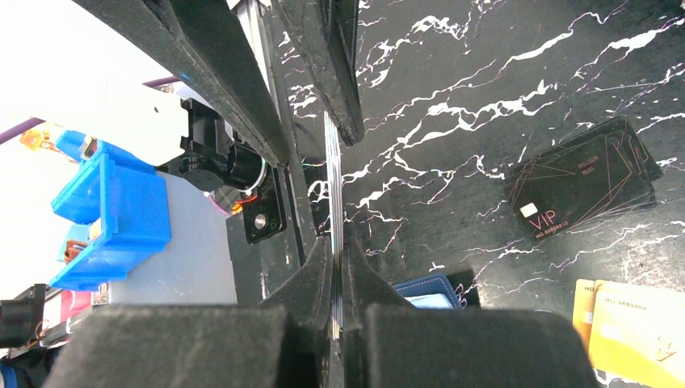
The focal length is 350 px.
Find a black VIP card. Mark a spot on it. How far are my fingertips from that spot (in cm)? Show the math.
Where the fingertips would meet: at (338, 242), depth: about 14.9 cm
Black VIP card: at (578, 183), depth: about 27.3 cm
Ahead = object depth - fingertip depth = 27.3 - 14.9 = 12.4 cm
Right of the fingertips: about 18.7 cm
Down from the fingertips: about -3.0 cm
Total distance = sqrt(ahead^2 + right^2 + down^2) = sqrt(12.4^2 + 18.7^2 + (-3.0)^2) = 22.6 cm
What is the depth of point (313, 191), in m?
0.441
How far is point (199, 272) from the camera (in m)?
0.544
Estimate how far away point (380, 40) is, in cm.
42.2
